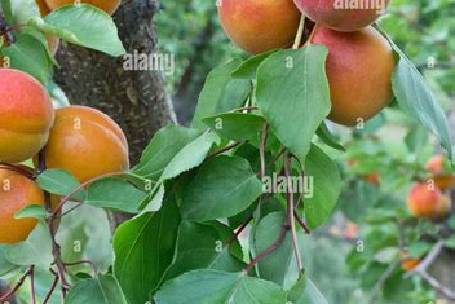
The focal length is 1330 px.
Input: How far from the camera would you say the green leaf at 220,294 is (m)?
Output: 0.594m
